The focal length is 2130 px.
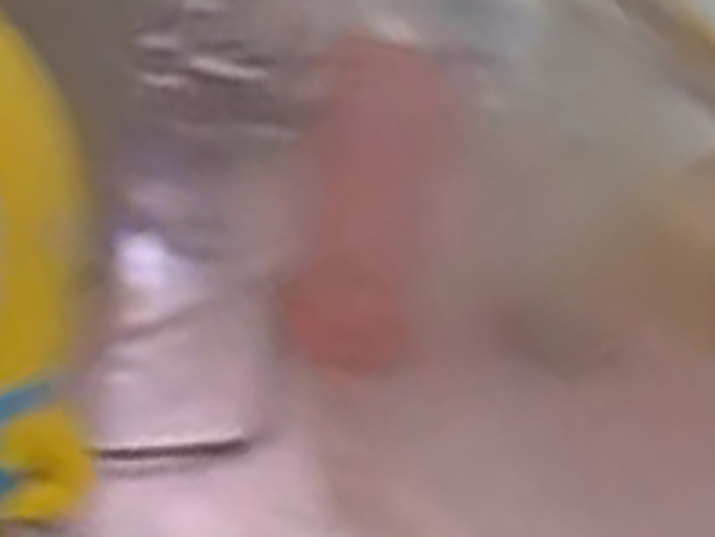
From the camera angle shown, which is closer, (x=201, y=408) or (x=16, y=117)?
(x=16, y=117)

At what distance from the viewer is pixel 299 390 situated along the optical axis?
1.05 meters

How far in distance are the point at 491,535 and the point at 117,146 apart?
0.35 m

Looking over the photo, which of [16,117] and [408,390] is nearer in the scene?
[16,117]

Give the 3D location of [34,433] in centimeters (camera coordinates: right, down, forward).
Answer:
(-12.5, 6.4, 82.3)

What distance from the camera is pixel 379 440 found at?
101.6cm

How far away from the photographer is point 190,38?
1384 mm

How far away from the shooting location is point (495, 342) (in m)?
1.08

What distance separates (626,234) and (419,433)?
169 mm

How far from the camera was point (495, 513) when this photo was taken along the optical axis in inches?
38.59

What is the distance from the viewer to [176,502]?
0.97 m

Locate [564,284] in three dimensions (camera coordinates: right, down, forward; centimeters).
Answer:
(10.5, 0.8, 109.6)

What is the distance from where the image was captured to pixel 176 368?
106.4cm

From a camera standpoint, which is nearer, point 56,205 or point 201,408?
point 56,205

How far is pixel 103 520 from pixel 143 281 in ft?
0.72

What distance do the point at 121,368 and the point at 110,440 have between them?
9.1cm

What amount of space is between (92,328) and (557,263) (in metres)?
0.25

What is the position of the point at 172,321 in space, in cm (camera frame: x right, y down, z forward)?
(-9.6, 2.7, 111.0)

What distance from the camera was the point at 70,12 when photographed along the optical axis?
3.413 ft

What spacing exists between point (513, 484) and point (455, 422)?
51mm

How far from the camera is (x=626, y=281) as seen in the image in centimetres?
109.5
